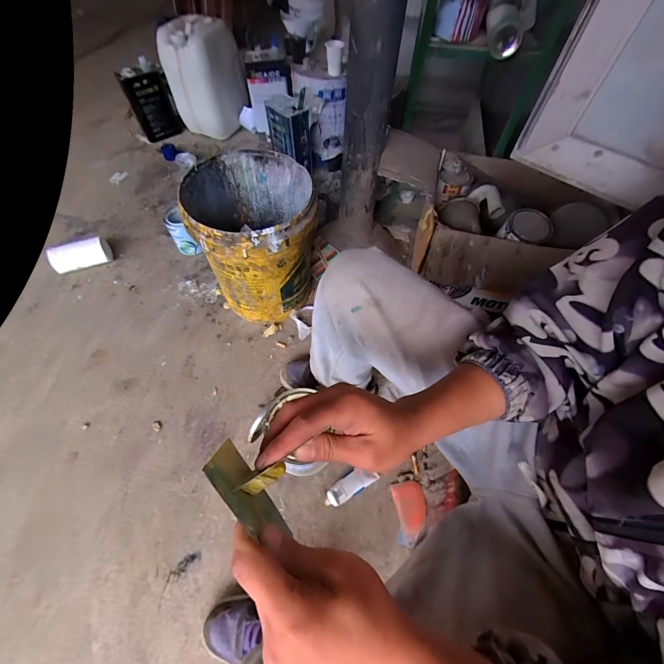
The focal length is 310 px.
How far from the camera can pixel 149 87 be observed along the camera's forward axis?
4.224 ft

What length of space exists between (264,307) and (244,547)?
714mm

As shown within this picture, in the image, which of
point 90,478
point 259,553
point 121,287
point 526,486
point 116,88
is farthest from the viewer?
point 116,88

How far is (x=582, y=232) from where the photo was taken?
0.82m

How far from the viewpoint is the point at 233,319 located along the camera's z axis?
954mm

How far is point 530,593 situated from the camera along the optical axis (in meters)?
0.33

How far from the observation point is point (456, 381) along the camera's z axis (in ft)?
1.03

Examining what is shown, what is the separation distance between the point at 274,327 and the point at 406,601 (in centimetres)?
70.8

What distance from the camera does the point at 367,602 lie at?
7.54 inches

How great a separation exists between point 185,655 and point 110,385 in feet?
2.02

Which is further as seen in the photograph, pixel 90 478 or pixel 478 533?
pixel 90 478

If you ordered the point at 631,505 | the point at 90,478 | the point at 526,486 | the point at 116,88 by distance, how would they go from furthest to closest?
the point at 116,88
the point at 90,478
the point at 526,486
the point at 631,505

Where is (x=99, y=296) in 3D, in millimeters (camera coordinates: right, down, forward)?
(-746, -113, 1000)

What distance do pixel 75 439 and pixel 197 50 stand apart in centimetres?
139.4

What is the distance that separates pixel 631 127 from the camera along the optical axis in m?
0.36

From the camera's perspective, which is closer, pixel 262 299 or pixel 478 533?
pixel 478 533

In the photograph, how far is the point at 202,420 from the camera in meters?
0.77

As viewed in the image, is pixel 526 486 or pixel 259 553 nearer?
pixel 259 553

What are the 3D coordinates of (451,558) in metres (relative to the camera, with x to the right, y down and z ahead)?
(0.144, 0.275, 0.378)

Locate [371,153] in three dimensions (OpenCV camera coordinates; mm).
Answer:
(99, -451, 788)

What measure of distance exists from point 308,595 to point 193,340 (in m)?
0.84

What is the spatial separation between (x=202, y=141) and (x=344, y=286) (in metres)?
1.43

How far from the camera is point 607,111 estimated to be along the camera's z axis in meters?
0.37
